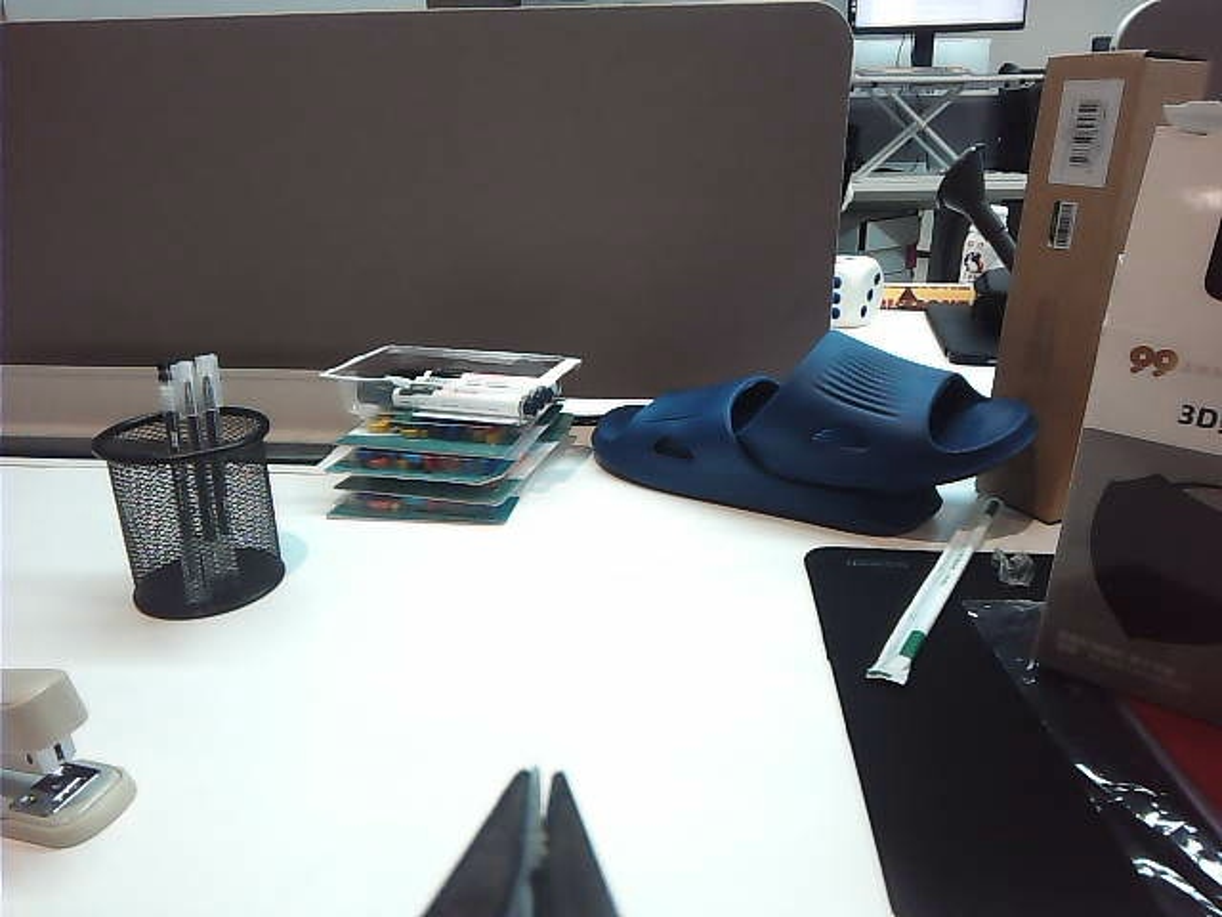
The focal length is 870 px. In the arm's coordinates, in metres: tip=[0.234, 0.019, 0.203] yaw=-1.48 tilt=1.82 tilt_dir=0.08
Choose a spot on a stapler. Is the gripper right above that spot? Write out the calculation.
Stapler: pixel (62, 801)
Spot straight below the gripper: below the picture
Gap right in the picture ≈ -0.218 m
Gap up in the picture ≈ 0.205 m
Picture right, in the arm's axes = (cos(yaw), sin(yaw)) = (cos(-1.48), sin(-1.48)) = (0.091, -0.996)
Picture up, in the arm's axes = (-sin(yaw), cos(yaw)) = (0.996, 0.091)
Move = gap right × picture right + gap up × picture up = -0.218 × (0.091, -0.996) + 0.205 × (0.996, 0.091) = (0.184, 0.236) m
New position = tip + move = (0.234, 0.019) + (0.184, 0.236) = (0.418, 0.255) m
Length of the move = √(0.184² + 0.236²) = 0.299 m
Lined up (within 0.02 m)? 0.299 ≥ 0.02, so no
